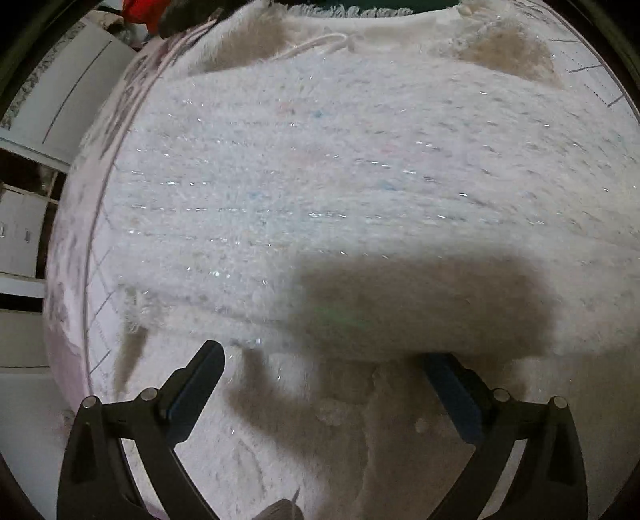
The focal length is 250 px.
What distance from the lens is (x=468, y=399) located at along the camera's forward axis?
6.6cm

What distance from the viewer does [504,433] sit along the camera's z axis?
0.044m

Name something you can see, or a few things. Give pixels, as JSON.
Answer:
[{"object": "fluffy white sweater", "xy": [320, 180]}]

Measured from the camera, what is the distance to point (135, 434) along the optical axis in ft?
0.144
